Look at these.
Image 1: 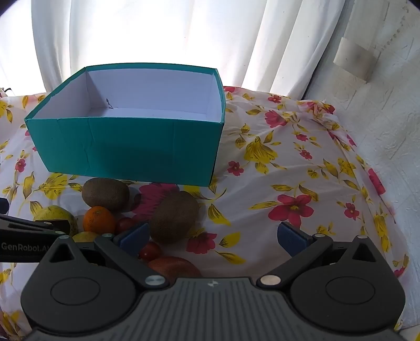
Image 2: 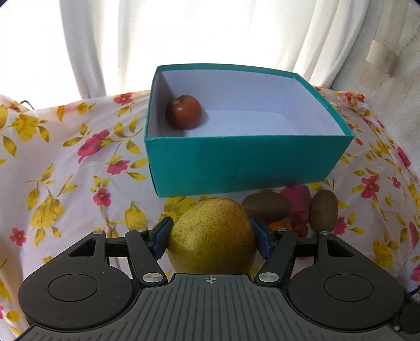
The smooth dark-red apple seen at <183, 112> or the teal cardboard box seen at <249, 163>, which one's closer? the teal cardboard box
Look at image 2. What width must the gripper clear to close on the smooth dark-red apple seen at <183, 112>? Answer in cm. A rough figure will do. 7 centimeters
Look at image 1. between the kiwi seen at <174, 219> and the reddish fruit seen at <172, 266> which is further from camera the kiwi
